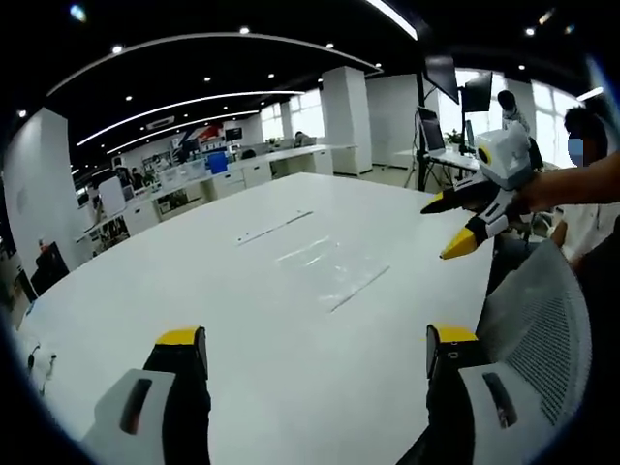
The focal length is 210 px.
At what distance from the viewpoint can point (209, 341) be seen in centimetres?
27.0

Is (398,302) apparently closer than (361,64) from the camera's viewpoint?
Yes

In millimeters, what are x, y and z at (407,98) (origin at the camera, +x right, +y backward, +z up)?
(2255, -3850, 3289)

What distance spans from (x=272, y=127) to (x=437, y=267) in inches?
271.02

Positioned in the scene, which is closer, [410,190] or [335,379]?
[335,379]

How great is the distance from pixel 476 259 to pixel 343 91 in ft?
15.652

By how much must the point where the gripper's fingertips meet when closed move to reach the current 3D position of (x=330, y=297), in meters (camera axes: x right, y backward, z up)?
(0.030, -0.225, -0.065)

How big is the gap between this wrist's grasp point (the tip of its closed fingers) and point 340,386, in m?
0.164

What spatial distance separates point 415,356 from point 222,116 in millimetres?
7543

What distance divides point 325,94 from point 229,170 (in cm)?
354.5

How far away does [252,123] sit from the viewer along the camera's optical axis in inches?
242.39

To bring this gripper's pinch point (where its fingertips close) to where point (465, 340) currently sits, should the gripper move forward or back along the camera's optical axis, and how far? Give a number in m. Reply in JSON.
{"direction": "back", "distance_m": 0.054}

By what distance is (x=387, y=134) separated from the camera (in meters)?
4.673

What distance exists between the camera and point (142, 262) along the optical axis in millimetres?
513

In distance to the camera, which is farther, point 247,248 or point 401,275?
point 247,248

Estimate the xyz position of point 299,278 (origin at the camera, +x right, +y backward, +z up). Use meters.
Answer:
(-0.031, -0.406, -0.092)

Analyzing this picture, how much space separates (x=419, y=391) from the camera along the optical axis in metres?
0.169

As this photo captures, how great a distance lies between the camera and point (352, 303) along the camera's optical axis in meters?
0.331

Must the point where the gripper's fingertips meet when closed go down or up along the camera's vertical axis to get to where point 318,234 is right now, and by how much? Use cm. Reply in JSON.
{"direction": "up", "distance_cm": 4.4}

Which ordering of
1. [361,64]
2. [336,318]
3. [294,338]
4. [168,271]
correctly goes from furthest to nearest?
1. [361,64]
2. [168,271]
3. [336,318]
4. [294,338]

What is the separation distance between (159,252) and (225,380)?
57.0cm

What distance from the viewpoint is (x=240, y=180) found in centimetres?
241.4

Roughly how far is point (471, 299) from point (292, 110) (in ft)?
22.975

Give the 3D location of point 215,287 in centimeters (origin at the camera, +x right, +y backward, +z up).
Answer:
(-21.6, -39.6, -11.8)

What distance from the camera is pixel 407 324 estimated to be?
0.272 metres

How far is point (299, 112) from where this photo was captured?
568.5 cm

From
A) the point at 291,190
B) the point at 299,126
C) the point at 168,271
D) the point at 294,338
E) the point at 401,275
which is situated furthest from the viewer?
the point at 299,126
